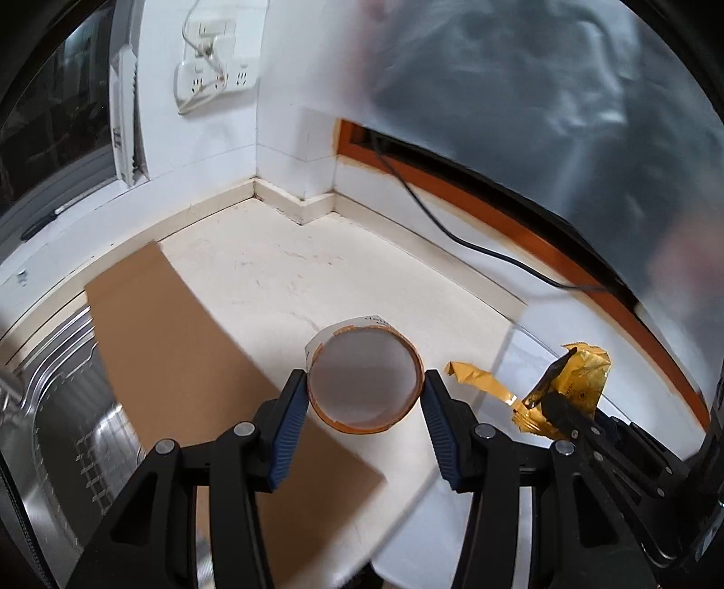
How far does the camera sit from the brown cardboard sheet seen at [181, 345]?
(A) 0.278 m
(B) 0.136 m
(A)
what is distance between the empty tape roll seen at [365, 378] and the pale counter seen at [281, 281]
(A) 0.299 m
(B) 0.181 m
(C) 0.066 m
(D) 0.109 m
(A)
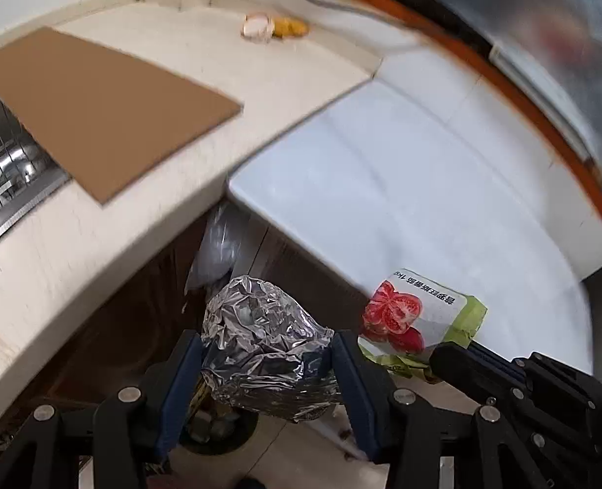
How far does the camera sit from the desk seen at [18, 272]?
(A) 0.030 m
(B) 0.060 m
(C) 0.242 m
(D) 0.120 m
(D)
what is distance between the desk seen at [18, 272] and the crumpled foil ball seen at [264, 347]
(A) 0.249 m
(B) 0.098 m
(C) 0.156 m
(C)
